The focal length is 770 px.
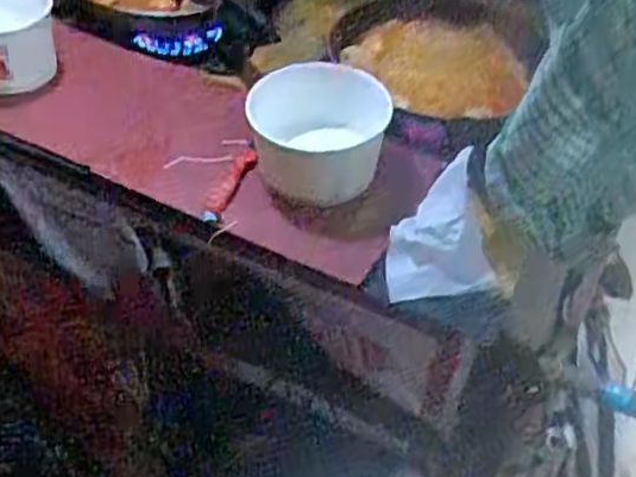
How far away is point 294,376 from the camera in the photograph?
73.6 centimetres

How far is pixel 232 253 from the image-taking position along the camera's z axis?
682 mm

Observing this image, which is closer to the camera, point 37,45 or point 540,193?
point 540,193

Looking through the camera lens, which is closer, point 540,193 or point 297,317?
point 540,193

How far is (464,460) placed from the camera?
69.6 centimetres

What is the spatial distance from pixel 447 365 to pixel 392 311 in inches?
2.53

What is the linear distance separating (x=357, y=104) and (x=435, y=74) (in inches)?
7.04

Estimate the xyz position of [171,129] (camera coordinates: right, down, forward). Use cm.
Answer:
(-18.8, -14.1, 99.0)

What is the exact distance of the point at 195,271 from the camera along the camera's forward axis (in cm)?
71.1

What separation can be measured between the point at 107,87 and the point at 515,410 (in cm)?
58.2

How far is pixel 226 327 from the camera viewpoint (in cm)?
72.6

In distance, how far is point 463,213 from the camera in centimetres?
64.2

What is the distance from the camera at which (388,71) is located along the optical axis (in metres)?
0.88

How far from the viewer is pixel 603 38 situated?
0.35 m

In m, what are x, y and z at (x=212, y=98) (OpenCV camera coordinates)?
(-0.126, -0.167, 0.920)

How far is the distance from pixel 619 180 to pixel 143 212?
0.42m

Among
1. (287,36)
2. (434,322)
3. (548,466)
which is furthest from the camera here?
(548,466)

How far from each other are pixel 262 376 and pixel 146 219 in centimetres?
18.8

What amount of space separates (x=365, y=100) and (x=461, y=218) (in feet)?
0.53

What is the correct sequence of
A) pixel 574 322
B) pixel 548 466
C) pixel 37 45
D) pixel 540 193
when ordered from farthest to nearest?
pixel 548 466 > pixel 37 45 > pixel 574 322 > pixel 540 193

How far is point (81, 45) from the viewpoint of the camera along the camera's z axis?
2.600 ft

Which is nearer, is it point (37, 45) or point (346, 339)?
point (346, 339)

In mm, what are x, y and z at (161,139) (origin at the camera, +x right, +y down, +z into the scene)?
(-211, -132, 1031)
